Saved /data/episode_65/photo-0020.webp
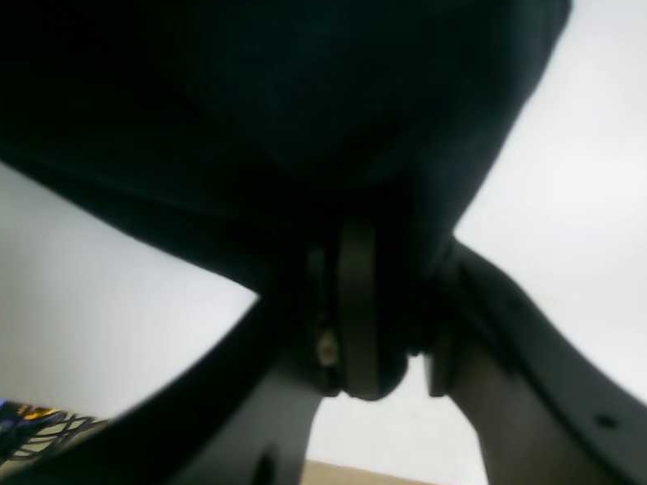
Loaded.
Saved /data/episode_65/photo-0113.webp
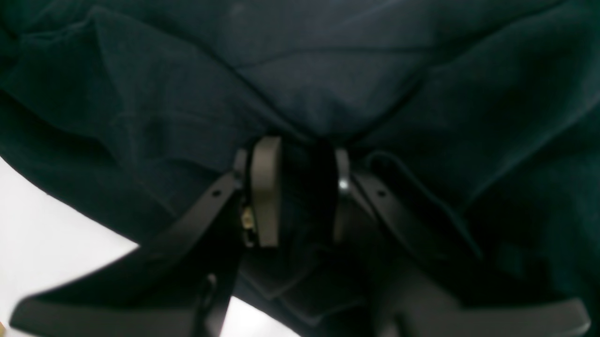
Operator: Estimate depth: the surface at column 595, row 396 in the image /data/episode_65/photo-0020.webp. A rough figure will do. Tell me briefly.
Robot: I'd say 2in.
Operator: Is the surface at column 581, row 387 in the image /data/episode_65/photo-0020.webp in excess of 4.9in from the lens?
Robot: No
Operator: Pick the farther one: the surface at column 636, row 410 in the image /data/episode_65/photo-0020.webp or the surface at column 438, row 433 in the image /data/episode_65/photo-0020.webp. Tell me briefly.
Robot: The surface at column 438, row 433 in the image /data/episode_65/photo-0020.webp.
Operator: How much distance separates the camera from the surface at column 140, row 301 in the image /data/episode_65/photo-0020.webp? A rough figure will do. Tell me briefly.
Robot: The depth is 6in.
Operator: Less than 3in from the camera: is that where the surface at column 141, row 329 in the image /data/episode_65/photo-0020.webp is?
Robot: No
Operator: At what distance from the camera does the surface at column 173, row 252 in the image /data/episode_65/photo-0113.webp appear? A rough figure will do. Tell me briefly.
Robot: Depth: 2in.
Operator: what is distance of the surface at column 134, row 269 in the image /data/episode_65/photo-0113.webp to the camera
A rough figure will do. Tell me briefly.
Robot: That's 2in.
